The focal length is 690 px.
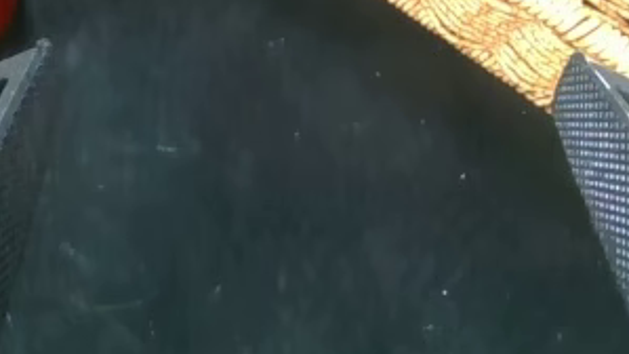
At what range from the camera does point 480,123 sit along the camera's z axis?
0.246 metres

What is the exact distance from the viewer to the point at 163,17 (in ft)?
0.824

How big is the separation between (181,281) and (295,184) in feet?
0.171

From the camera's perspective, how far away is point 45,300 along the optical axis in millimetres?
239

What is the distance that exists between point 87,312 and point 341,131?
0.110 m

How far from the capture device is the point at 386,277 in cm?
24.0

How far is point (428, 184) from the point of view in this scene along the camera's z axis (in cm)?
24.3

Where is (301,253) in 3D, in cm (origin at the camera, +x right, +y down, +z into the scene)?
(-0.5, 2.6, 24.1)

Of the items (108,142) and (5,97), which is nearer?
(5,97)

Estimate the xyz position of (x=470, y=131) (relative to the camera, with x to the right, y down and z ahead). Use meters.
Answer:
(0.054, -0.016, 0.246)

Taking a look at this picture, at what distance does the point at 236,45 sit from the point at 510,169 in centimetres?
10.7

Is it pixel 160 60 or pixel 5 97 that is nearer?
pixel 5 97

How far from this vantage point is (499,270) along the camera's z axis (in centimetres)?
24.0

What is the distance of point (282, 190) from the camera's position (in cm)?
24.3

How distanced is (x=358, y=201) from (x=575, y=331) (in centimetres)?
8.2

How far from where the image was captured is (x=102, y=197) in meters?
0.243

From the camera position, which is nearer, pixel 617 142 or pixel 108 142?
pixel 617 142

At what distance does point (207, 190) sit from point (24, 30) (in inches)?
3.77

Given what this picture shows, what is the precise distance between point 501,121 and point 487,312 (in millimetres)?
66

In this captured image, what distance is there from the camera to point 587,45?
18.3 centimetres

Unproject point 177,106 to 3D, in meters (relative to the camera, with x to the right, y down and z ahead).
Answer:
(-0.050, -0.026, 0.247)
